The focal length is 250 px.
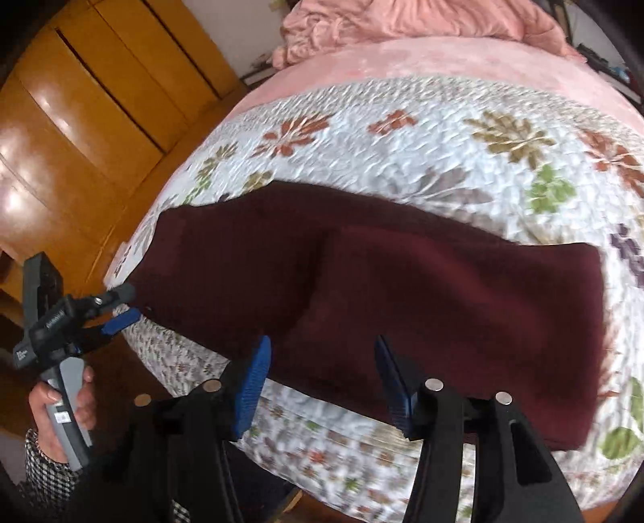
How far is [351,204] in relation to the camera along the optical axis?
9.93 inches

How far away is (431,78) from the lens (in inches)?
14.29

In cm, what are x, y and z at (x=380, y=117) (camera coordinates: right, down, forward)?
(9.4, -25.4, 33.4)

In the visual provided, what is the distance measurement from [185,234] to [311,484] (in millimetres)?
385

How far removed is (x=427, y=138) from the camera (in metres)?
0.273

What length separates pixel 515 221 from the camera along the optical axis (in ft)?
0.594

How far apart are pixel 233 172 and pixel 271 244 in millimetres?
249

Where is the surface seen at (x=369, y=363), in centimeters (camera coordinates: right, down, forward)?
(3.4, 6.4, 16.8)

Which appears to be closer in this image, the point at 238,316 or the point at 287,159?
the point at 238,316

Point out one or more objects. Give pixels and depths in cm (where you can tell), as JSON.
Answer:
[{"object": "blanket", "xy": [402, 24]}, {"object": "white floral-patterned quilt", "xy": [423, 133], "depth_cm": 28.0}]

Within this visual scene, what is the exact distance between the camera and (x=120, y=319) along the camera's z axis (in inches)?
9.09

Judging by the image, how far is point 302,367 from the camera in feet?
0.617

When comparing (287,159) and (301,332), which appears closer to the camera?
(301,332)

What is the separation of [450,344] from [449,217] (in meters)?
0.125

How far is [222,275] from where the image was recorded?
283mm

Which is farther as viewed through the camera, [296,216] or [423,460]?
[296,216]

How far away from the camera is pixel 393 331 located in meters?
0.171

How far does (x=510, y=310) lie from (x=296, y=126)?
468mm
